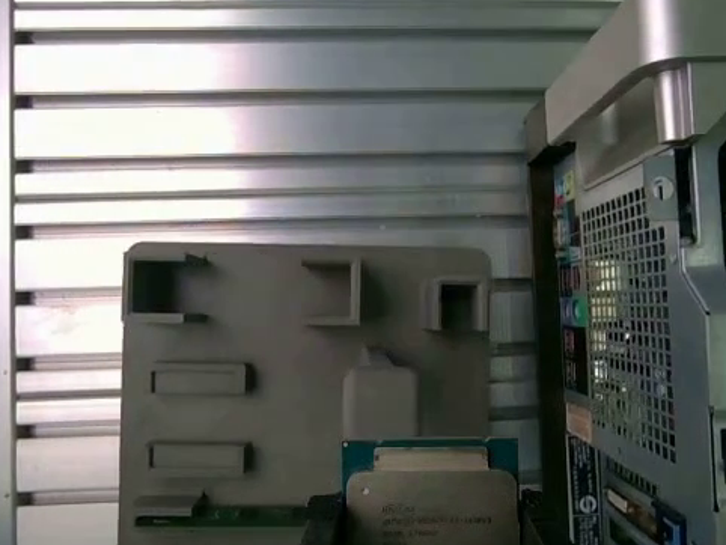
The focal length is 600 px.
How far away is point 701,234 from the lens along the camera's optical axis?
213 mm

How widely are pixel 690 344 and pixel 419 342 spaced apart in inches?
6.86

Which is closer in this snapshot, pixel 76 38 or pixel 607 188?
pixel 607 188

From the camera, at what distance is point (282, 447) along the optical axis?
1.167ft

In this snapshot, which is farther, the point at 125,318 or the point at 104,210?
the point at 104,210

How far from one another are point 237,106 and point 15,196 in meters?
0.144

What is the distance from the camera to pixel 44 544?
358mm

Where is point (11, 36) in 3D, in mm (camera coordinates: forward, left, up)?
(376, 215, 144)

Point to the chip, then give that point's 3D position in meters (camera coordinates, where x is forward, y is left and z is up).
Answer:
[428,541], at (0.145, -0.016, -0.066)

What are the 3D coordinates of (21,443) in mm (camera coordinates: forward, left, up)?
(362, 203, -102)

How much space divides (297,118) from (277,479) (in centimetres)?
21.9

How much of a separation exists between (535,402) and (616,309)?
0.113 metres

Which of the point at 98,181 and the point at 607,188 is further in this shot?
the point at 98,181

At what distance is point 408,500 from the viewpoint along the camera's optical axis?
14.6 cm

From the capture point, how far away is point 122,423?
14.02 inches

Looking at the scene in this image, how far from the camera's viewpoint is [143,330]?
36.1cm

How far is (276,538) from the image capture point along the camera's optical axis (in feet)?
1.151

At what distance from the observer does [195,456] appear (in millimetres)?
345
